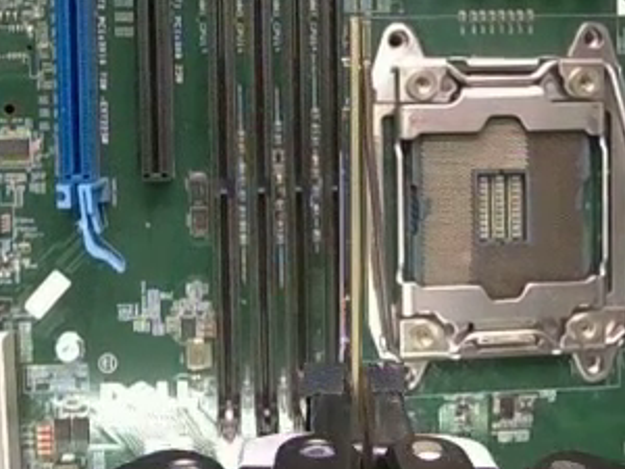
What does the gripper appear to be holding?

A thin board seen edge-on

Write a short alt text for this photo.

A gripper works over a green computer motherboard with an empty CPU socket and long memory slots.

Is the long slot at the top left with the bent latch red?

No, the slot with the bent latch is blue.

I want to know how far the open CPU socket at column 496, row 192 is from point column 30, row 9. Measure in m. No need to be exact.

0.14

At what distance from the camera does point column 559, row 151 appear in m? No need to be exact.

0.23

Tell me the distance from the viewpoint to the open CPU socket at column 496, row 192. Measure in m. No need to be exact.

0.23

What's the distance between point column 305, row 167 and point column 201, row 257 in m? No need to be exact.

0.04

